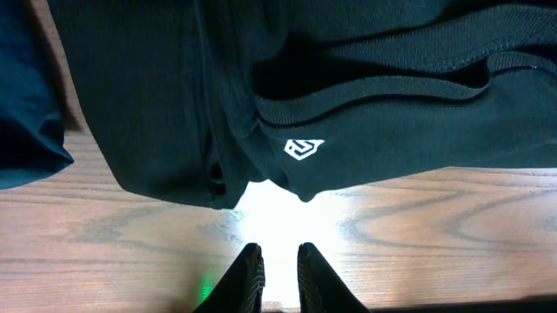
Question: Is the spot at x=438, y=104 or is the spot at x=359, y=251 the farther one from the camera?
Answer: the spot at x=359, y=251

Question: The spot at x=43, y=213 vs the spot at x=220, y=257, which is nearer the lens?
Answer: the spot at x=43, y=213

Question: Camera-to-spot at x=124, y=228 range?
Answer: 0.225 m

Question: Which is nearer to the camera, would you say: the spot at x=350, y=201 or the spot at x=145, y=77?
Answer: the spot at x=145, y=77

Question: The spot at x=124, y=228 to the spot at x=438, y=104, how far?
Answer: 0.238 m

